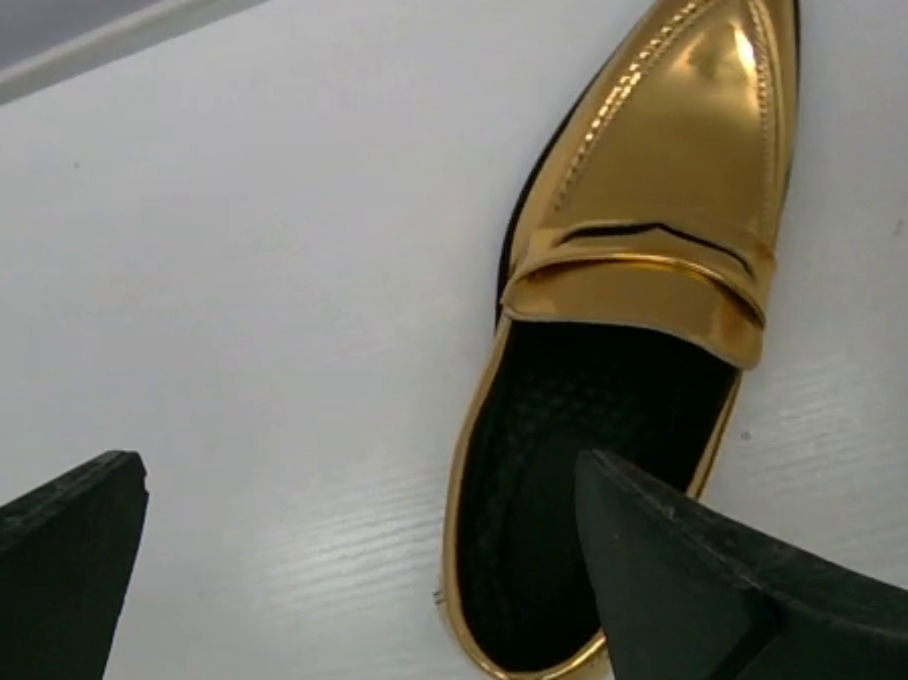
depth reading for the shiny gold loafer: 249 mm
the shiny gold loafer side relative to gripper (left/right): right
